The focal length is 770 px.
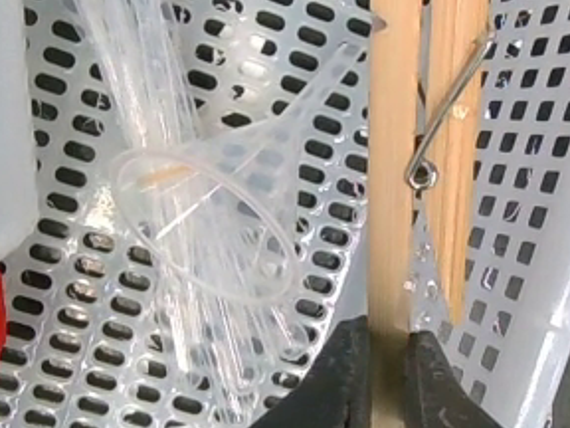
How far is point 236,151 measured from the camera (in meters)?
0.283

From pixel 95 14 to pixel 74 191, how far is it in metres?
0.061

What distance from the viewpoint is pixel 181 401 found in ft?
0.968

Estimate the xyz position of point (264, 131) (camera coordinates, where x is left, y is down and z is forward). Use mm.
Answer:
(7, -30, 285)

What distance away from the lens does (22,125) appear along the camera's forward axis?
25.0 centimetres

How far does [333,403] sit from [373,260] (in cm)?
3.2

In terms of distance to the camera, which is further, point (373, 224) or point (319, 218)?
point (319, 218)

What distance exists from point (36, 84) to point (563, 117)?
18.0cm

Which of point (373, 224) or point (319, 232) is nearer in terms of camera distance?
point (373, 224)

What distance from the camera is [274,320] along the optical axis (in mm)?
294

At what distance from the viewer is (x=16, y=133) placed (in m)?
0.248

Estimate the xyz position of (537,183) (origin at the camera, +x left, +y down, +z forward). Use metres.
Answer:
(-0.072, -0.009, 0.212)

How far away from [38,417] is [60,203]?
3.02 inches

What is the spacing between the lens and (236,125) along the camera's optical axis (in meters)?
0.293

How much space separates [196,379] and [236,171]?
0.079 meters

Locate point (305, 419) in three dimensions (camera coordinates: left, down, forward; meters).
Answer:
(-0.003, 0.025, 0.094)

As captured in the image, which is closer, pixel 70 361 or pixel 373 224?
pixel 373 224

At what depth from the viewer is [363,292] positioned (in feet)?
0.967

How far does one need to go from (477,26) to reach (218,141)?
17.9cm

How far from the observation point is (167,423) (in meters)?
0.293

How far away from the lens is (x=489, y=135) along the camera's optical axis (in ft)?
0.796
